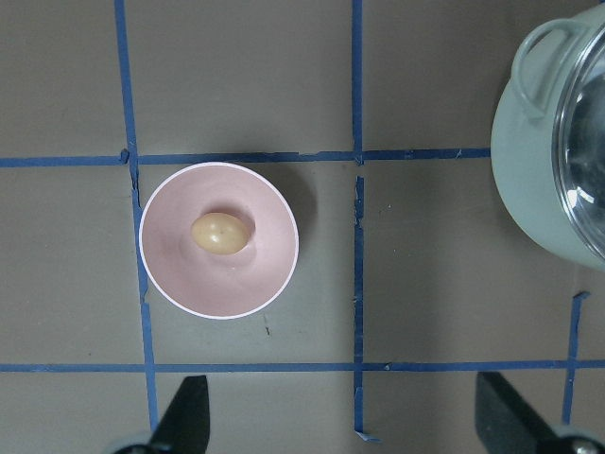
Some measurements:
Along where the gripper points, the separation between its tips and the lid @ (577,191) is 179 millimeters.
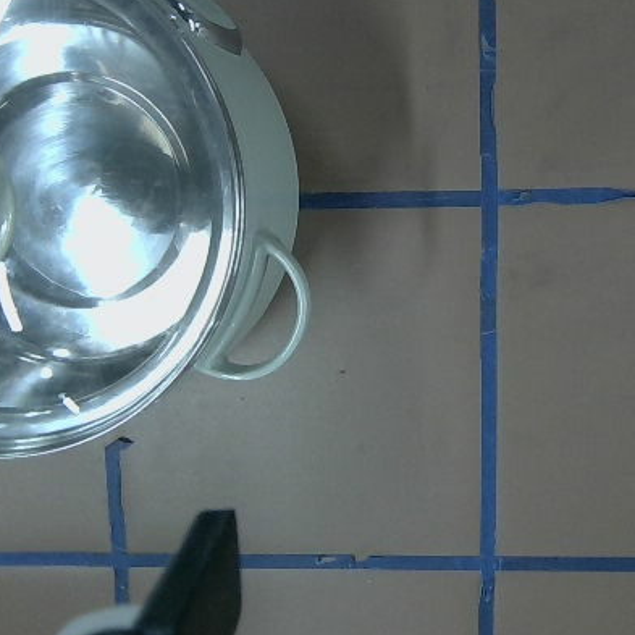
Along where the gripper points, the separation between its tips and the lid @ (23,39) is 241 millimeters.
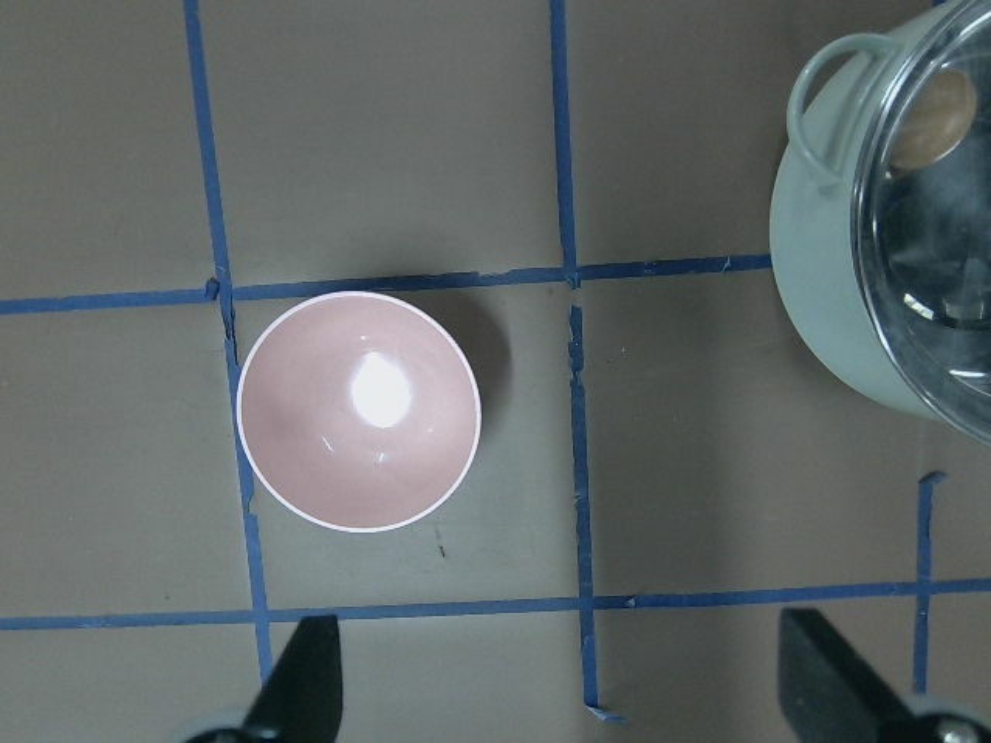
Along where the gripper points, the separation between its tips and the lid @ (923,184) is 278 millimeters.
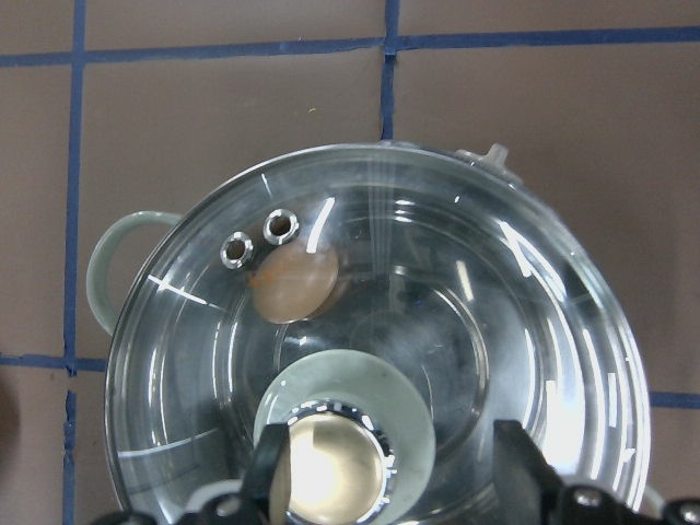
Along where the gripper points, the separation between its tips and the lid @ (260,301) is 128 millimeters.
